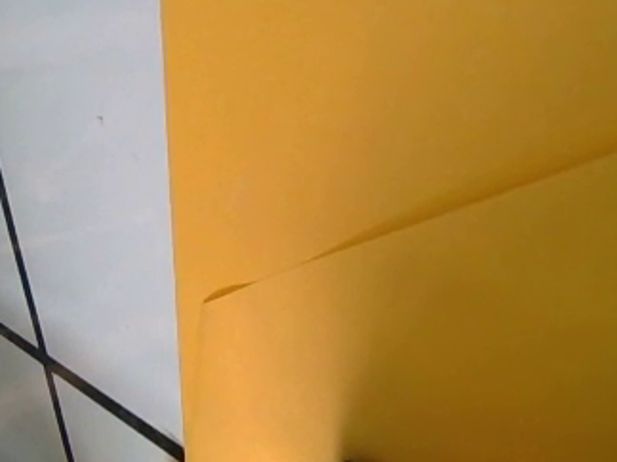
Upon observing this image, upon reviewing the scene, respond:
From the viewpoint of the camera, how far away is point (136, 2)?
95 mm

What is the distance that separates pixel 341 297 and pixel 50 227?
0.075 meters

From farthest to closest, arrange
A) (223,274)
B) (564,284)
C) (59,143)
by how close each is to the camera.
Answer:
1. (59,143)
2. (223,274)
3. (564,284)

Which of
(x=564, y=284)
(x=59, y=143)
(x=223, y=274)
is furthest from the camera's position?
(x=59, y=143)

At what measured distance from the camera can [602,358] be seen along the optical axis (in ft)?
0.205

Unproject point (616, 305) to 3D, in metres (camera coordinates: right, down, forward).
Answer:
(0.025, 0.006, 0.060)

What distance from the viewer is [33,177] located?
13.6 centimetres

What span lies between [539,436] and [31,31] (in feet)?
0.313

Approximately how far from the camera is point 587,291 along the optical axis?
0.202 ft

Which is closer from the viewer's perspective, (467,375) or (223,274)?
(467,375)

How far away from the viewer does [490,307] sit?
6.9cm

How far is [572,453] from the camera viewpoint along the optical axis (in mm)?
68

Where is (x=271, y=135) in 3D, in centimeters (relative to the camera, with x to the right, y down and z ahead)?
(-0.4, -1.1, 8.4)

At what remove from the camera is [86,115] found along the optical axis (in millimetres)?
114

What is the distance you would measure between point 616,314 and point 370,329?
1.13 inches

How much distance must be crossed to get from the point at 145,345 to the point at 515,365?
0.238ft

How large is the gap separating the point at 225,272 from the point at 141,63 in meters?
0.029

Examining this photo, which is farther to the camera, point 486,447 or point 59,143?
point 59,143

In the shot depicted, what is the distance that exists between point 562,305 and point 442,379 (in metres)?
0.018

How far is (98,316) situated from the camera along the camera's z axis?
0.444 feet

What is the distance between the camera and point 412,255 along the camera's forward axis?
0.074m

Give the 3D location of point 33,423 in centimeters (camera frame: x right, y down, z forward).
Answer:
(-6.7, 4.7, 18.4)

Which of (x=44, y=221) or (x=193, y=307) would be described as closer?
(x=193, y=307)
